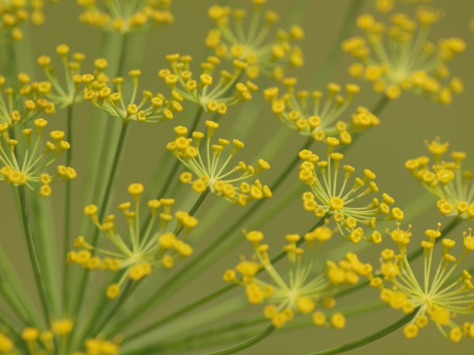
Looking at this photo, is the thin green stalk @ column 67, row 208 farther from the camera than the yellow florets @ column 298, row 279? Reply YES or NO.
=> YES.
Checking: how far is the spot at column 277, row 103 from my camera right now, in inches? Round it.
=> 5 inches.
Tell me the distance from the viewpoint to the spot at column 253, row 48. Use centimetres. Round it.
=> 16 centimetres.
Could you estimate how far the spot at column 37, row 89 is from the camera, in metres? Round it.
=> 0.13 metres.
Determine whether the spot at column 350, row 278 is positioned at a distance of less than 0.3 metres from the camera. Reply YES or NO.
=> YES.
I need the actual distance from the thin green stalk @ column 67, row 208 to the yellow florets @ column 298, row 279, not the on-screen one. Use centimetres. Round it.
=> 4 centimetres.
